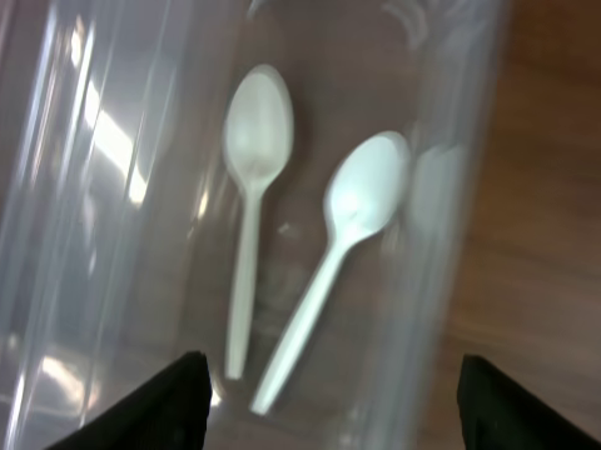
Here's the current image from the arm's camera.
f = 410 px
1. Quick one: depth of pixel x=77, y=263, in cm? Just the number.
24.9
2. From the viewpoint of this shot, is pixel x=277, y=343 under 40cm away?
Yes
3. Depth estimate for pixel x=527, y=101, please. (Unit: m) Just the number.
0.216
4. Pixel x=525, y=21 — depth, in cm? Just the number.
21.7
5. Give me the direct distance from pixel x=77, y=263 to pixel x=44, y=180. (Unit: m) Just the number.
0.053
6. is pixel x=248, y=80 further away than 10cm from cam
Yes
